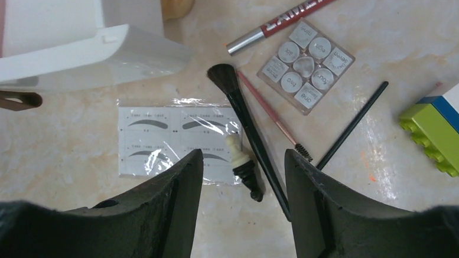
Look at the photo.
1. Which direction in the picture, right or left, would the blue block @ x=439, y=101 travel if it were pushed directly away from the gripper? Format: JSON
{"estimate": "right"}
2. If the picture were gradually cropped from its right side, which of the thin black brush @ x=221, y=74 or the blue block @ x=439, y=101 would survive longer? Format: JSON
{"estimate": "the thin black brush"}
